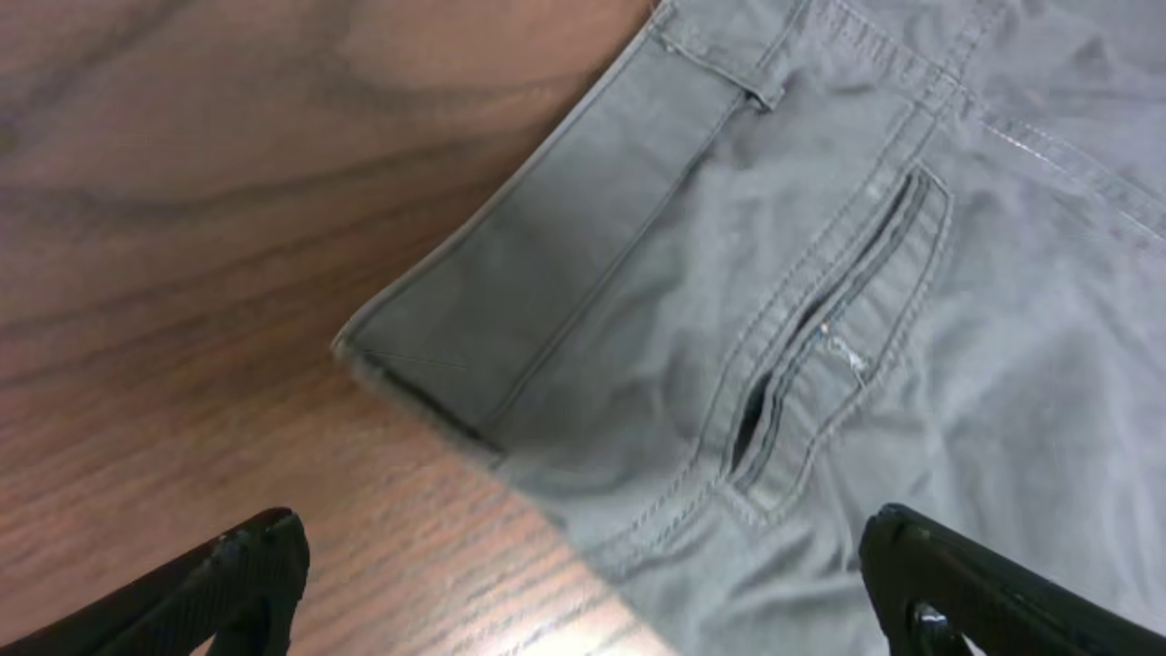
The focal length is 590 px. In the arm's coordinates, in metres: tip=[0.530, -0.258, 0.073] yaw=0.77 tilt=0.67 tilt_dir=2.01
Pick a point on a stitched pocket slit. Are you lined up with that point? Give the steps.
Stitched pocket slit: pixel (824, 339)
Spot straight below the gripper: (518, 493)
Offset right in the picture ≈ 0.097 m
Offset up in the picture ≈ 0.048 m
Picture right, in the arm's axes = (cos(yaw), sin(yaw)) = (cos(0.77), sin(0.77)) = (0.718, 0.696)
Picture up, in the arm's axes = (-sin(yaw), cos(yaw)) = (-0.696, 0.718)
Move = offset right · picture right + offset up · picture up = 0.097 · (0.718, 0.696) + 0.048 · (-0.696, 0.718) = (0.036, 0.102) m
Target = tip + move = (0.530, -0.258) + (0.036, 0.102) = (0.566, -0.156) m
Length of the move = √(0.036² + 0.102²) = 0.108 m
Lined up (within 0.02 m)? 0.108 ≥ 0.02, so no
